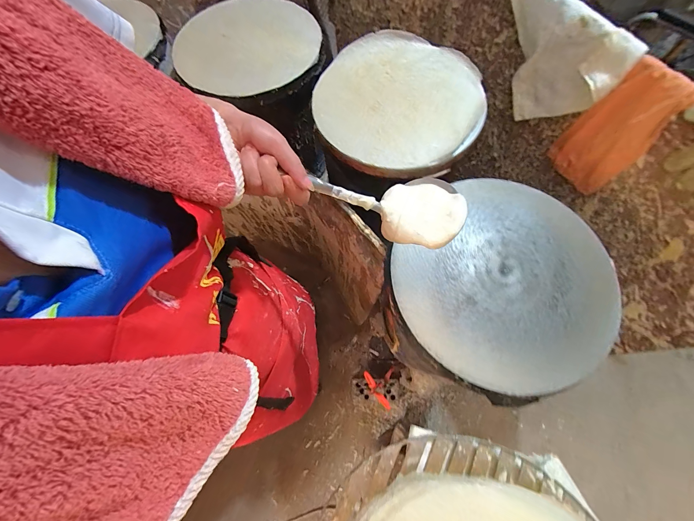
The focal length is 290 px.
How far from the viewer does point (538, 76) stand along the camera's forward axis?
2.135ft

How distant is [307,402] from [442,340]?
17.50 inches

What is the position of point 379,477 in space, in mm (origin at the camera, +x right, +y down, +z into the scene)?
(50, 332, 451)

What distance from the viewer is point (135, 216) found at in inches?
8.61

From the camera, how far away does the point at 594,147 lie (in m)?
0.627

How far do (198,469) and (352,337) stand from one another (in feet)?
3.888

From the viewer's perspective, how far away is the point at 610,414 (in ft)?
4.107

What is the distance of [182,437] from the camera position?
6.78 inches

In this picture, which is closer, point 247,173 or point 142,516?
point 142,516

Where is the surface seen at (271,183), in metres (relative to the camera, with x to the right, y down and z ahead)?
(-0.076, -0.076, 0.293)

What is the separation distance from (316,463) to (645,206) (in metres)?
1.314

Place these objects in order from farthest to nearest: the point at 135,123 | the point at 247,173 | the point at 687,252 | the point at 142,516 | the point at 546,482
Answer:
the point at 687,252 > the point at 546,482 > the point at 247,173 > the point at 135,123 > the point at 142,516

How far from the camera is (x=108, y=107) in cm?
17.7

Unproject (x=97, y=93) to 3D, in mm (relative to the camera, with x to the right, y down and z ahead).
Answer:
(-147, -98, 173)

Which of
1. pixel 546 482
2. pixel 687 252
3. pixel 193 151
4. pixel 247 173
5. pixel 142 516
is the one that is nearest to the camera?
pixel 142 516

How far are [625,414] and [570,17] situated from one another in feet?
4.997

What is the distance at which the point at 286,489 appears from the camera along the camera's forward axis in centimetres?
115.4

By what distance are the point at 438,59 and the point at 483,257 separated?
49.7 cm

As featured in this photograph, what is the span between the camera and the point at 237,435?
197 mm

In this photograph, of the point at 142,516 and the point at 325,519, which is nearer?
the point at 142,516

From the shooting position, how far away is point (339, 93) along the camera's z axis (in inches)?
26.82

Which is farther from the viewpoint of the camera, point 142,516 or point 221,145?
point 221,145

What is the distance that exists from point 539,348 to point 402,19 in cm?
114.4
